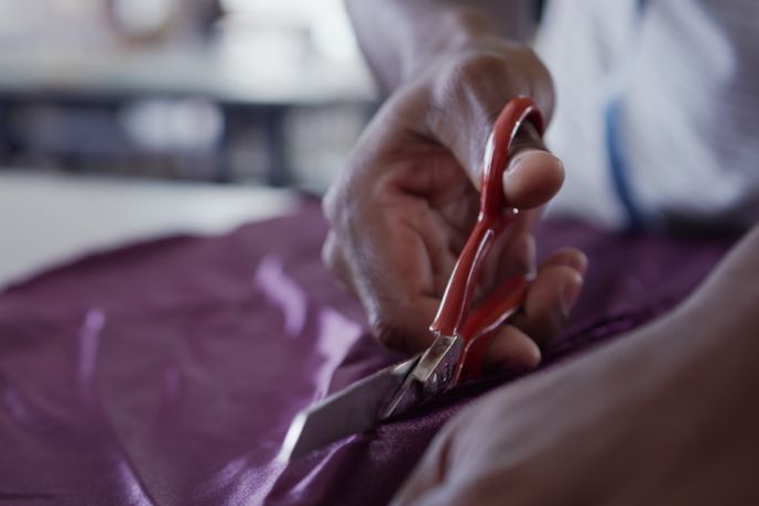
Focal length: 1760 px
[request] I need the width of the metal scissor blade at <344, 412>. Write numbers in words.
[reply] two centimetres
